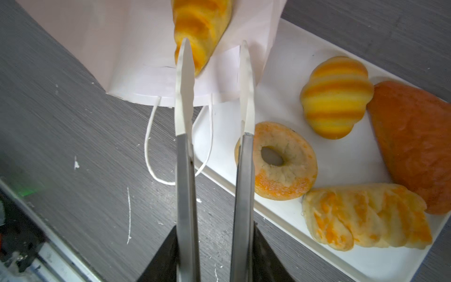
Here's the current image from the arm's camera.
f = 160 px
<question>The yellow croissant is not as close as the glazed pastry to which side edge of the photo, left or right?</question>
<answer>right</answer>
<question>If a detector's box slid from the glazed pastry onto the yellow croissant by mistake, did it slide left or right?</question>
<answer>left</answer>
